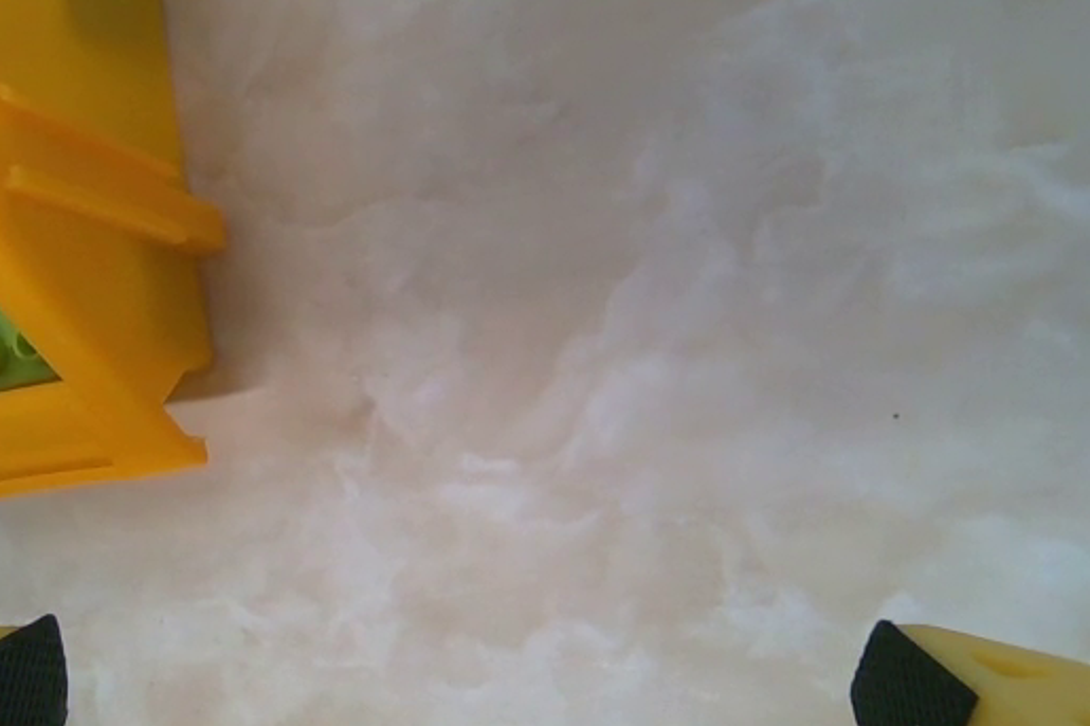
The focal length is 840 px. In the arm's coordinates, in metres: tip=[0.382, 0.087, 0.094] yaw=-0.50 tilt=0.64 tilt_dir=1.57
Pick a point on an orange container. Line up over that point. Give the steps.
Orange container: pixel (73, 92)
Spot straight below the gripper: (590, 563)
Offset right in the picture ~ -0.094 m
Offset up in the picture ~ 0.095 m
Picture right, in the arm's axes = (cos(yaw), sin(yaw)) = (cos(-0.50), sin(-0.50)) = (0.878, -0.479)
Picture up, in the arm's axes = (-sin(yaw), cos(yaw)) = (0.479, 0.878)
Move = offset right * picture right + offset up * picture up = -0.094 * (0.878, -0.479) + 0.095 * (0.479, 0.878) = (-0.037, 0.128) m
Goal = tip + move = (0.382, 0.087) + (-0.037, 0.128) = (0.345, 0.215) m
Distance to move = sqrt((-0.037)**2 + 0.128**2) = 0.133 m
Already lined up (within 0.02 m)? 0.133 >= 0.02, so no
